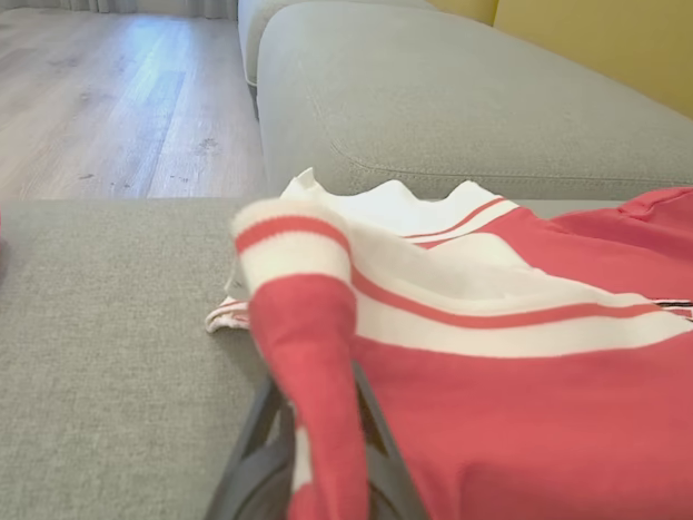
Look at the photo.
| depth to point (277, 238) (cm) | 9 |
| farther target (point (167, 323), point (522, 108)) | point (522, 108) |
| point (66, 143) depth from viewpoint (cm) | 142 |
